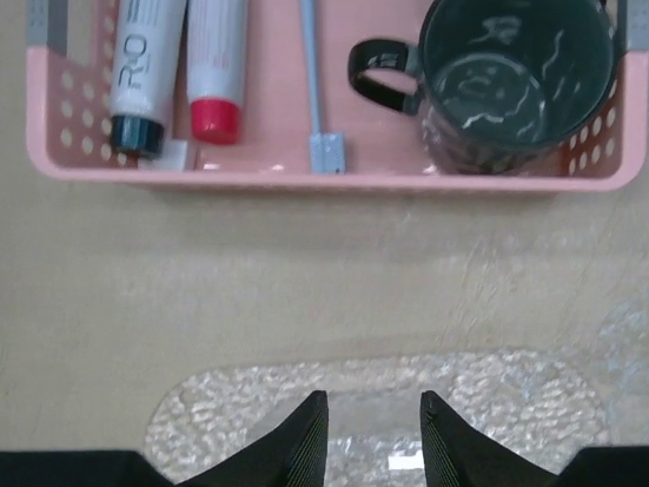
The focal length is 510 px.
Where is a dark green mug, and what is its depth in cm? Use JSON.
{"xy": [510, 78], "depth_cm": 30.5}
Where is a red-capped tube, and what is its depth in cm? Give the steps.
Location: (216, 54)
Edges: (187, 62), (245, 64)
Size in the image = √((245 - 187)² + (64 - 62)²) = 58 px
Physical size ≈ 3.3 cm
Distance from the camera = focal length · physical size / size in the image = 510 · 3.3 / 58 = 29.0 cm
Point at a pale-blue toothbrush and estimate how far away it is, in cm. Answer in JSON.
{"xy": [312, 54], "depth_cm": 31.3}
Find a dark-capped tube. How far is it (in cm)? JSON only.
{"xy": [143, 66], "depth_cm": 28.2}
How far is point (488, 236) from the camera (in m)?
0.320
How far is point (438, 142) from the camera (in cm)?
27.0
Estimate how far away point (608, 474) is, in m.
0.034
